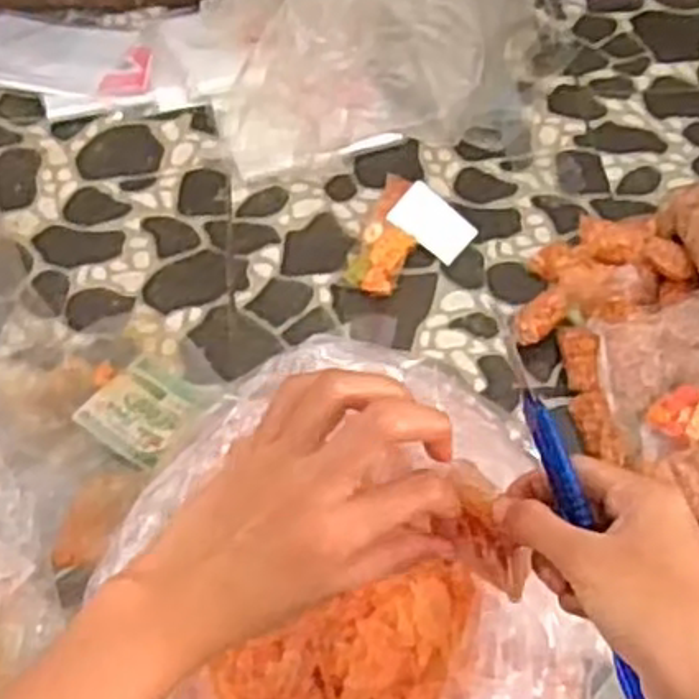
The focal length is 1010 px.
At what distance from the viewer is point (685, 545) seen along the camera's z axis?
1.175 feet

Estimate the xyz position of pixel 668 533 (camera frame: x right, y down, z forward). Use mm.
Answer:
(116, 67, 362)

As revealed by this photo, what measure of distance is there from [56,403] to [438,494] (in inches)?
21.93

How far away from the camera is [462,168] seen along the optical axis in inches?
40.80

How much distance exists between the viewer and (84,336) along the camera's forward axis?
0.915 m

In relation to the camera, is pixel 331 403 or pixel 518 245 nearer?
pixel 331 403

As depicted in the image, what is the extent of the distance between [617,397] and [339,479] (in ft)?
1.744

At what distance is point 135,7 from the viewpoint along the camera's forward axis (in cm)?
118.1

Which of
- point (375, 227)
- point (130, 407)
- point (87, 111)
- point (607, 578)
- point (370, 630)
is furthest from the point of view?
point (87, 111)

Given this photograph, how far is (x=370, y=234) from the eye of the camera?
96.2 centimetres

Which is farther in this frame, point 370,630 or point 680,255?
point 680,255

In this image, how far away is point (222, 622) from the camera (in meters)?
0.381

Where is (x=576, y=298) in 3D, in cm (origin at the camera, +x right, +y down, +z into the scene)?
(20.3, -4.6, 89.4)

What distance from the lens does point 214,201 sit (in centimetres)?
101.3

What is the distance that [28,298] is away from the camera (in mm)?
938

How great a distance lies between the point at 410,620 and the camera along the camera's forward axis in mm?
647

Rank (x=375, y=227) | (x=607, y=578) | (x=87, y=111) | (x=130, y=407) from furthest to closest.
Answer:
(x=87, y=111), (x=375, y=227), (x=130, y=407), (x=607, y=578)

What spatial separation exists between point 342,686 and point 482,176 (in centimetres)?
57.7

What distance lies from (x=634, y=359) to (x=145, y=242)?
471 millimetres

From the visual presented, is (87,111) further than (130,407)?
Yes

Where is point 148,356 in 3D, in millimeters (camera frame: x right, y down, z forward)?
(-177, 5, 903)

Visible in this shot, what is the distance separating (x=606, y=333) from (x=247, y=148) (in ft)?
1.323

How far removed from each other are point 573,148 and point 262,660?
25.32 inches
